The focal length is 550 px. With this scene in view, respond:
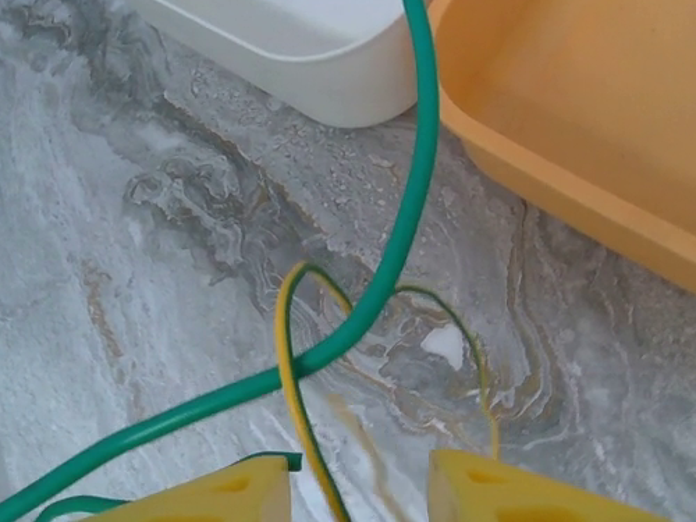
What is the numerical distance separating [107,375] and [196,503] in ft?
0.86

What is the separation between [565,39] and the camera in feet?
0.91

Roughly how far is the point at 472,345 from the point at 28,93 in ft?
1.22

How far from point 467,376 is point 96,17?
1.233ft

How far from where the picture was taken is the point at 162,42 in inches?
14.90

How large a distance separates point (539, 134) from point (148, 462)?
26.0cm

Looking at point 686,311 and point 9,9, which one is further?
point 9,9

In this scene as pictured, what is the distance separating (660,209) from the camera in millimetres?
239

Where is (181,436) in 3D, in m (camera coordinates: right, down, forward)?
(-0.086, 0.091, 0.280)

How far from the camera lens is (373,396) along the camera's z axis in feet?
0.84

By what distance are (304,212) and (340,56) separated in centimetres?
9.5

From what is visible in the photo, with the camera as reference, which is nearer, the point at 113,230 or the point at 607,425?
the point at 607,425

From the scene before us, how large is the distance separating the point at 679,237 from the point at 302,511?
19.4cm

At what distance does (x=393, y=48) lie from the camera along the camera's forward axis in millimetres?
235

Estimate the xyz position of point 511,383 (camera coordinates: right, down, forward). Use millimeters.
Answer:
(73, 54, 239)

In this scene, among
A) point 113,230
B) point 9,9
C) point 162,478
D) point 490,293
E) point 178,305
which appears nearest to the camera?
point 490,293

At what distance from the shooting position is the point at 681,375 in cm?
22.0

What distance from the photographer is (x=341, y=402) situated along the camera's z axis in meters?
0.26

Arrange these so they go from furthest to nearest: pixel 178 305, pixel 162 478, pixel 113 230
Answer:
pixel 113 230 → pixel 178 305 → pixel 162 478

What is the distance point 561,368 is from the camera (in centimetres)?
23.5

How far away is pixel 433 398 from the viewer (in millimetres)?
247

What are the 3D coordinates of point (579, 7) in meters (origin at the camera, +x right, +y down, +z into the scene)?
(0.119, -0.130, 0.278)
